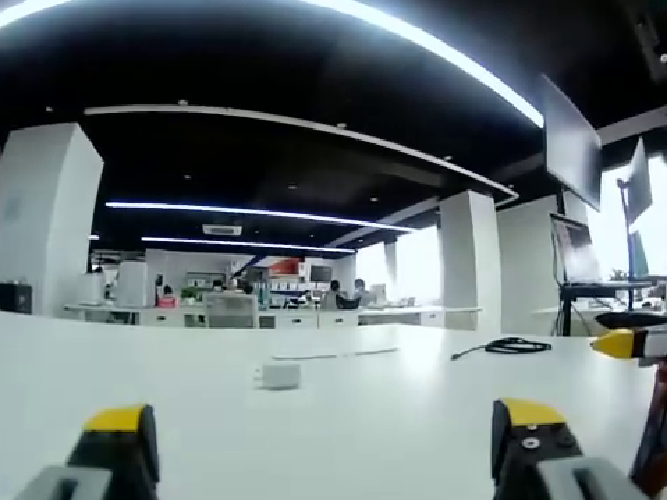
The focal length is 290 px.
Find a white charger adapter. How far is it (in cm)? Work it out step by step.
Position in the image: (276, 373)
Edge pixels: (262, 376), (300, 376)
Apparent span = 300 − 262 = 38 px
Physical span ≈ 5.1 cm
Distance = focal length × physical span / apparent span = 290 × 5.1 / 38 = 38.9 cm
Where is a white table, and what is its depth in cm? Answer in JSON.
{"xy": [354, 454], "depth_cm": 19.9}
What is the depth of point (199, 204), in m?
4.80
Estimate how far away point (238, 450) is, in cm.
20.1
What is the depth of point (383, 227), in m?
6.03
